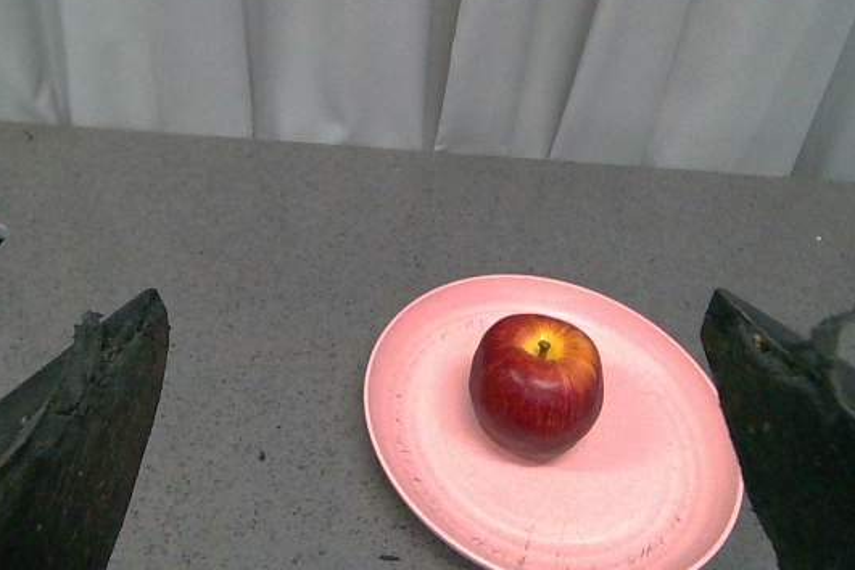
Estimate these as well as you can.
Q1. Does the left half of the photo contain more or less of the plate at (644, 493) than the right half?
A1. less

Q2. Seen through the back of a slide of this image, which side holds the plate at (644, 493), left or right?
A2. left

